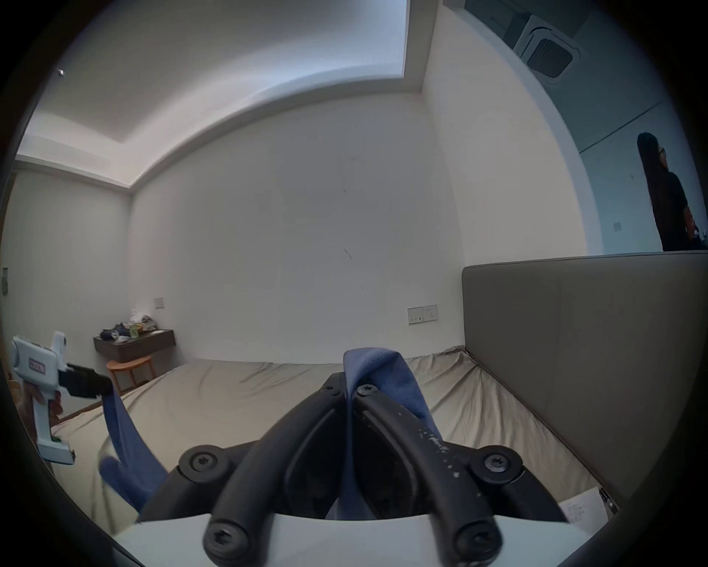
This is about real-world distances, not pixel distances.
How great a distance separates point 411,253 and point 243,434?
3.915ft

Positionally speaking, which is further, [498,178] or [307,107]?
[307,107]

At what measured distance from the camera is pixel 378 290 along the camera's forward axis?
1.191 meters

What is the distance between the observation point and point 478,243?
93.7 centimetres

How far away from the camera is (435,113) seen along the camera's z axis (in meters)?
1.017

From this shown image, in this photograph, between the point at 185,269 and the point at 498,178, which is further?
the point at 185,269

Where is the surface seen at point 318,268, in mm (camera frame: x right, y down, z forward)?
(-212, -92, 1222)

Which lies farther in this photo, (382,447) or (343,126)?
(343,126)

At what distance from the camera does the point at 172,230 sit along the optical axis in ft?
4.393

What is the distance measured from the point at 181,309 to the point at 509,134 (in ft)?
7.534

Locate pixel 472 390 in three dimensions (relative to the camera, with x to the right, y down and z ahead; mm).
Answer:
(490, 441, 705)

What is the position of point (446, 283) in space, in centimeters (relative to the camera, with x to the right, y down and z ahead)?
(54.0, -0.5, 114.7)

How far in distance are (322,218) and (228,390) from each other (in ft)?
3.660

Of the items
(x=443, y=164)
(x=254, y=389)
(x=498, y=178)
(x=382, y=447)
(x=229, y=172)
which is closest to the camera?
(x=382, y=447)

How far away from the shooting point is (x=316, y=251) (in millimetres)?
1219

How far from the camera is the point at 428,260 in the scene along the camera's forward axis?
1.154m

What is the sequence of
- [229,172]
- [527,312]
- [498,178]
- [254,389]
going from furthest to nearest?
[229,172] > [254,389] > [498,178] > [527,312]

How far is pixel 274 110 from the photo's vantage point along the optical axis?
3.884 ft

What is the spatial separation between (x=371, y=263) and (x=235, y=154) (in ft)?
4.507

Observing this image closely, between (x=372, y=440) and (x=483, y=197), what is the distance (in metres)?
1.054

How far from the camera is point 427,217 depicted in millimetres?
1146

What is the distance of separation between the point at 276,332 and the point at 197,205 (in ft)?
4.003

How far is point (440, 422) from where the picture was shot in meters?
0.570
